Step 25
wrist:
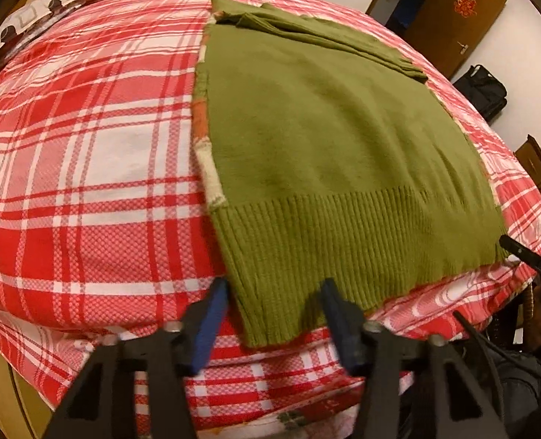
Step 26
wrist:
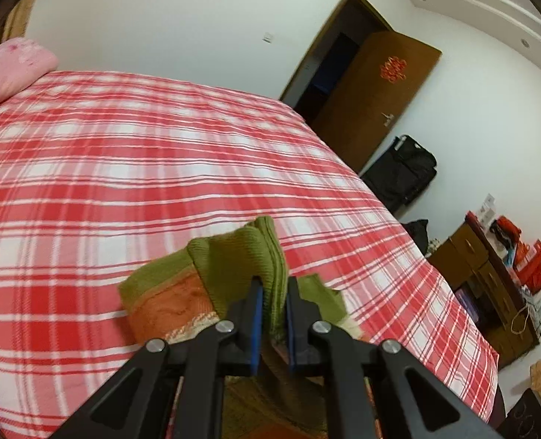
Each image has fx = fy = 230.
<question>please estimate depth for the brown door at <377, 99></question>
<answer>About 198 centimeters</answer>
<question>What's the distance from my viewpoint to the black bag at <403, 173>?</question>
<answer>About 181 centimeters</answer>
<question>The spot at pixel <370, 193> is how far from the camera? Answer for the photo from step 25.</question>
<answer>About 14 centimeters</answer>
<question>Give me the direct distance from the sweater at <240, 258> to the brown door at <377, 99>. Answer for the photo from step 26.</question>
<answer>About 255 centimeters</answer>
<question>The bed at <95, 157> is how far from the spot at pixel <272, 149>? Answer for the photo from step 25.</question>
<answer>About 11 centimeters</answer>
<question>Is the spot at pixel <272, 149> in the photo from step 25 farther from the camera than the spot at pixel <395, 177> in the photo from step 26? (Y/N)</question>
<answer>N</answer>
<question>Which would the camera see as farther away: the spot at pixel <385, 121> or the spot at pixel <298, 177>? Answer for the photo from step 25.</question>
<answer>The spot at pixel <385, 121></answer>
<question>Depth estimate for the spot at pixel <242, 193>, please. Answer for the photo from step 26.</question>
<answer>About 42 centimeters</answer>
